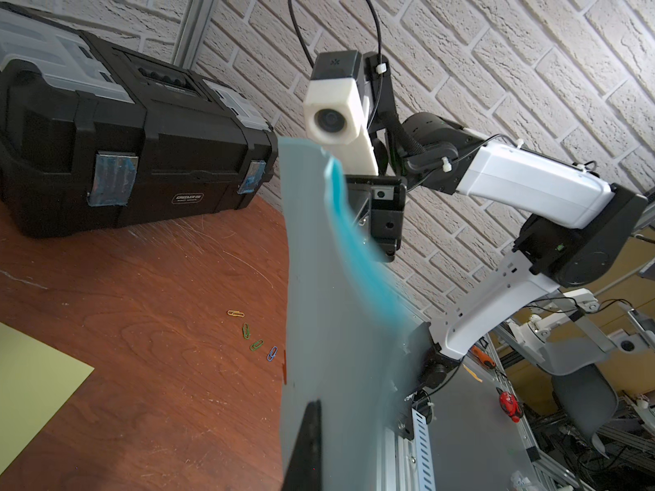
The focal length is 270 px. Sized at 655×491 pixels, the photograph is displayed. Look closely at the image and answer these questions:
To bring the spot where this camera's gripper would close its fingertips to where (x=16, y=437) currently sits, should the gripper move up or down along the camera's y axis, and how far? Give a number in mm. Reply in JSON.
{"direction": "down", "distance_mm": 101}

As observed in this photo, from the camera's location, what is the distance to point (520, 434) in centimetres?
72.7

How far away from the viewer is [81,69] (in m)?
0.311

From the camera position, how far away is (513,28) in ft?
1.733

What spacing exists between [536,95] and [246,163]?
1.922 feet

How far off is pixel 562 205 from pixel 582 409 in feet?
5.091

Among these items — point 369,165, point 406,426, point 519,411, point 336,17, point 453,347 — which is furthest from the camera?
point 519,411

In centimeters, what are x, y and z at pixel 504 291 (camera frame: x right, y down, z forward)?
(26.0, 6.5, 40.9)

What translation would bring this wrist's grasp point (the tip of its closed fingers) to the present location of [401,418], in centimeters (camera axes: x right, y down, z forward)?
(13.7, 24.6, 40.9)

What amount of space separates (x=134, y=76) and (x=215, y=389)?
0.405 m

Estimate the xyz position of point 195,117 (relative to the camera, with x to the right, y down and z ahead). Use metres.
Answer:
(-0.195, -0.175, 0.407)

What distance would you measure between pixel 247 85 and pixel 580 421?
190.6cm

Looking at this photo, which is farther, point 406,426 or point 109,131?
point 406,426

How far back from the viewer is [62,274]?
329mm

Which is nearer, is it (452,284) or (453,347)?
(453,347)

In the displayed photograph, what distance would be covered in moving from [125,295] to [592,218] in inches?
23.26

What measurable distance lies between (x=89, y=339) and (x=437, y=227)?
0.704 meters

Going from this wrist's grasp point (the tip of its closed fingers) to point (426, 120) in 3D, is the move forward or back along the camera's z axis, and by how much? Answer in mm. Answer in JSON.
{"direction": "forward", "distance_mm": 202}

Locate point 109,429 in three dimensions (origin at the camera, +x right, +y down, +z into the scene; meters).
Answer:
(-0.217, 0.171, 0.265)

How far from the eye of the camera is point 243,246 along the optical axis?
555mm

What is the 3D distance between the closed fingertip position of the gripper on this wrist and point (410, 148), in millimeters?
261

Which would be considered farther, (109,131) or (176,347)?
(176,347)

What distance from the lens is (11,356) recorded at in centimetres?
25.7

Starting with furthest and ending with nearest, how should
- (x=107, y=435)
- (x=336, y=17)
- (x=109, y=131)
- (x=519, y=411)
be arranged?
(x=519, y=411)
(x=336, y=17)
(x=109, y=131)
(x=107, y=435)

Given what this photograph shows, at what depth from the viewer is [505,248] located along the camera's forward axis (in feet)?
2.332

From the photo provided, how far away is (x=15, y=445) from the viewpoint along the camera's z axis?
224mm

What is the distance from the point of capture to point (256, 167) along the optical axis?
1.757 ft
